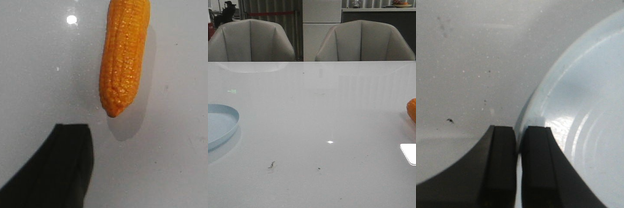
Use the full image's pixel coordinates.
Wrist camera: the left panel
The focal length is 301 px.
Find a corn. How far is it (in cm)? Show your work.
Position in the image: (124, 59)
Edge pixels: (103, 50), (144, 55)
Size in the image = sqrt((144 - 103)**2 + (55 - 50)**2) = 41 px
True size ~ 4.0 cm
Depth = focal length * true size / size in the image = 301 * 4.0 / 41 = 29.4 cm
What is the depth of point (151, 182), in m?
0.278
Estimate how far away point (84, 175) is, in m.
0.098
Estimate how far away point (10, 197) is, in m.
0.074
